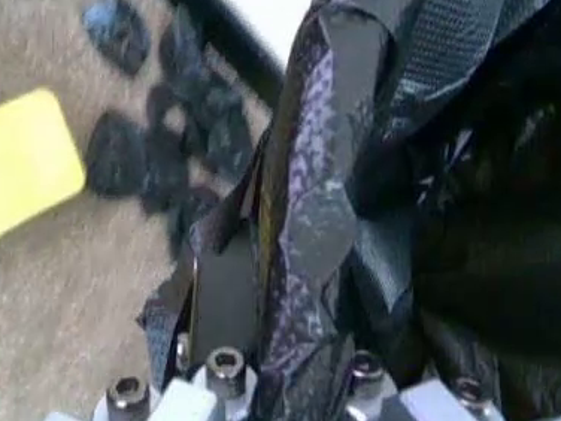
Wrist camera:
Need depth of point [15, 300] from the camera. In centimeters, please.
35.4 centimeters
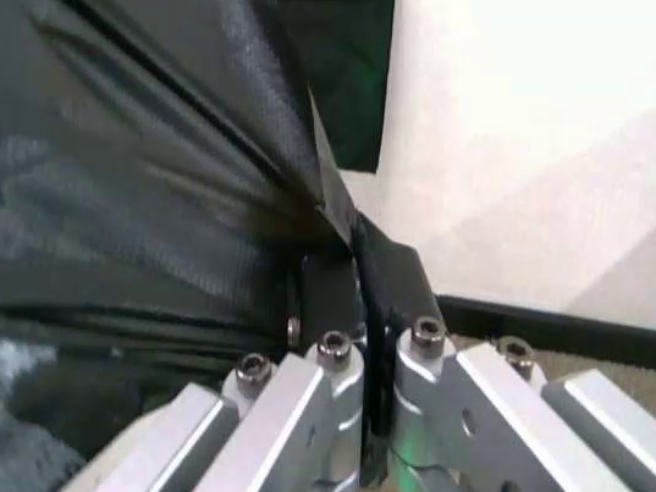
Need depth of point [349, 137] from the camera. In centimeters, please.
37.0 centimeters
